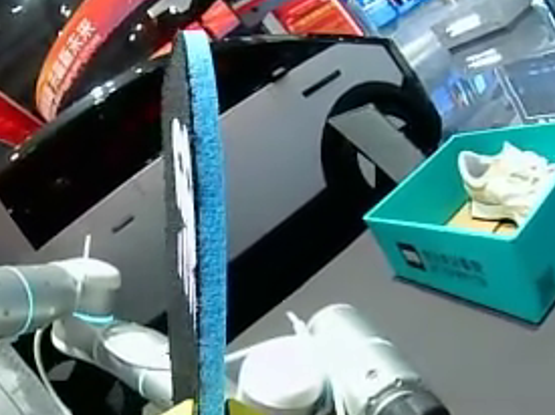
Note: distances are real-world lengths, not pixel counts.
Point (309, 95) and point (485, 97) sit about 3.23 meters from each other.
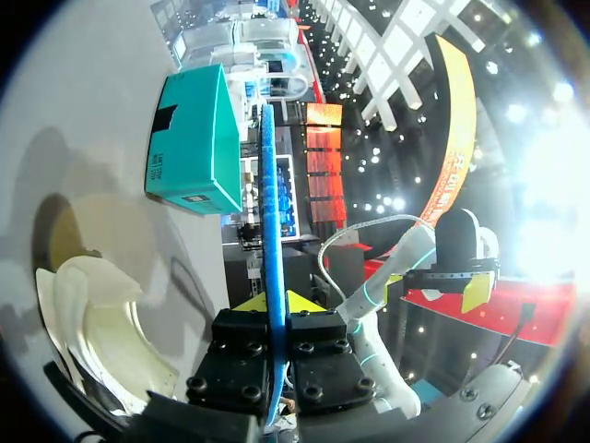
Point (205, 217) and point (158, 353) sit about 0.51 meters from each other.
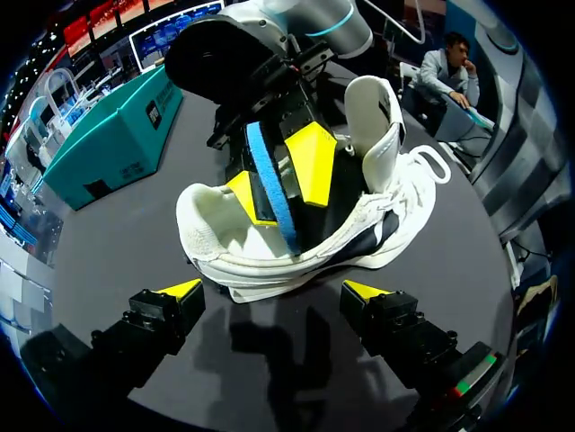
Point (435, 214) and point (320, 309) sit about 0.22 meters from each other.
